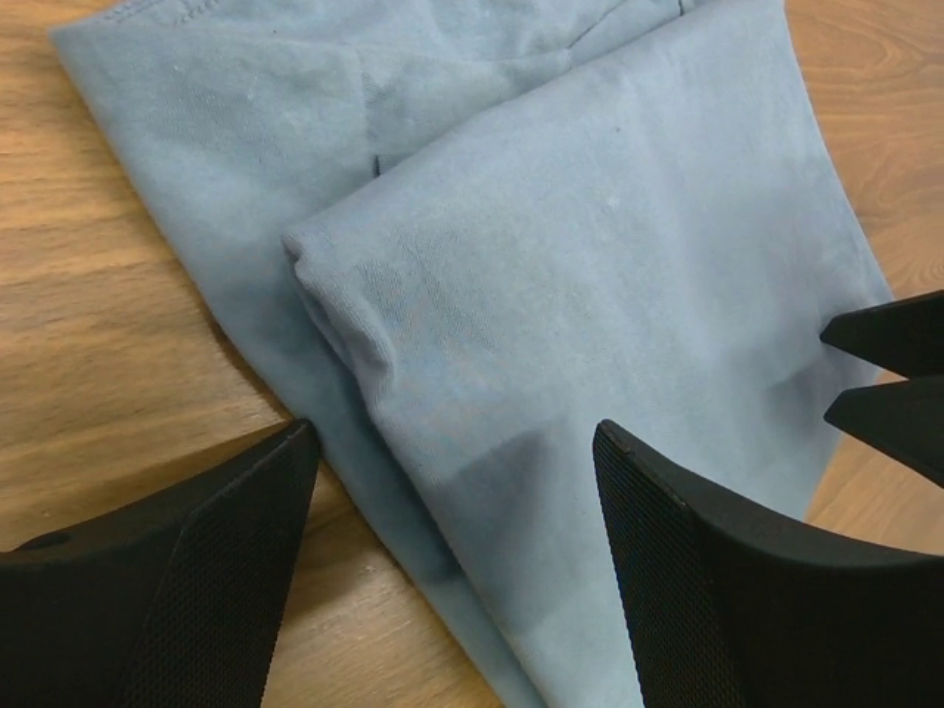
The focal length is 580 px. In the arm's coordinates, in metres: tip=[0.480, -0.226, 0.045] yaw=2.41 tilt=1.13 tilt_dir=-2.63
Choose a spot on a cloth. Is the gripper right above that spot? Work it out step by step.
Cloth: pixel (558, 217)
Where the gripper would land: (451, 433)
Gap right in the image ≈ 0.023 m
Gap up in the image ≈ 0.058 m
Image right, in the arm's axes = (cos(yaw), sin(yaw)) = (cos(2.41), sin(2.41)) = (-0.744, 0.668)
Image up, in the arm's axes = (-sin(yaw), cos(yaw)) = (-0.668, -0.744)
Move = gap right × image right + gap up × image up = 0.023 × (-0.744, 0.668) + 0.058 × (-0.668, -0.744) = (-0.056, -0.028) m
New position = tip + move = (0.480, -0.226) + (-0.056, -0.028) = (0.424, -0.254) m
Distance to move = √((-0.056)² + (-0.028)²) = 0.063 m
Lined up (within 0.02 m)? 0.063 ≥ 0.02, so no
